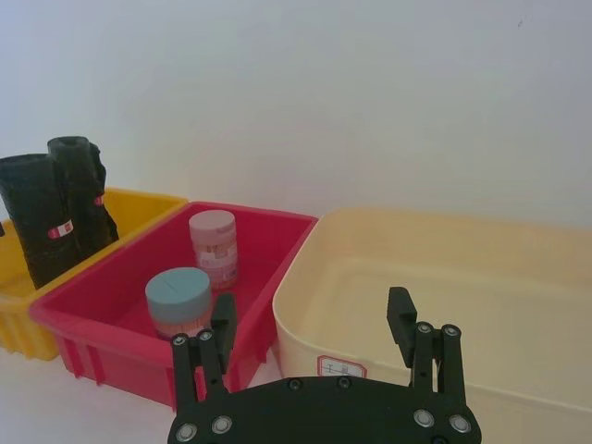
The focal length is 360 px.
**Question:** Judging from the image, how far is the spot at pixel column 564, row 412 from the spot at pixel column 380, row 425, in meters?
**Answer:** Roughly 0.145m in a straight line.

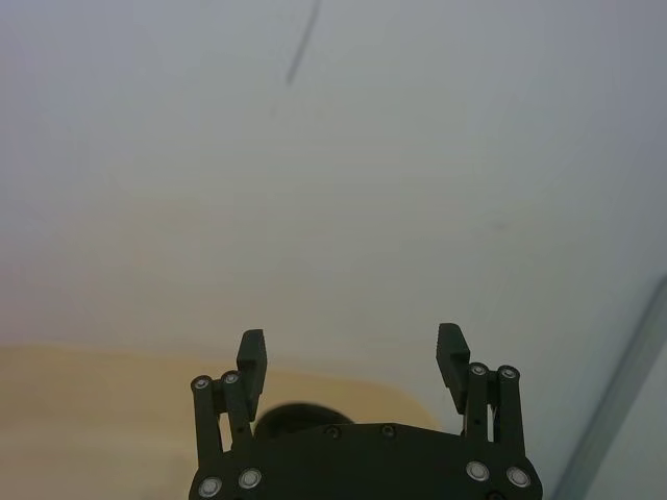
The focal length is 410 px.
**Question:** Judging from the image, how far is the spot at pixel column 36, row 121 from the spot at pixel column 351, row 279, in meters?
**Answer:** Roughly 0.275m in a straight line.

